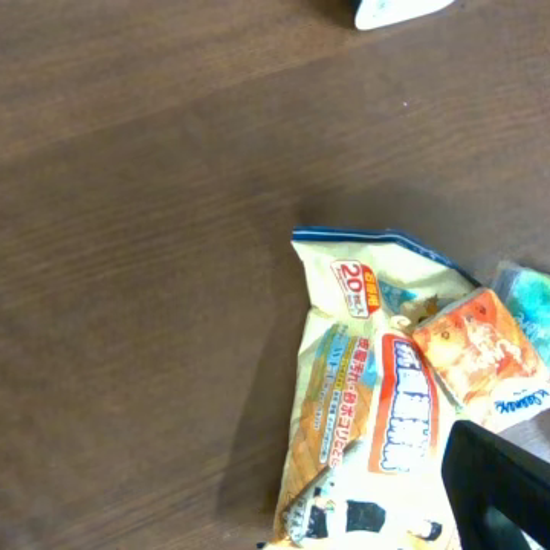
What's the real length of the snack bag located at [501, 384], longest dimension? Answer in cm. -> 7.7
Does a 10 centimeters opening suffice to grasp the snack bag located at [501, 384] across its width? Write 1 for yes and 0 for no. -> 1
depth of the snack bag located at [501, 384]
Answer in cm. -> 28.5
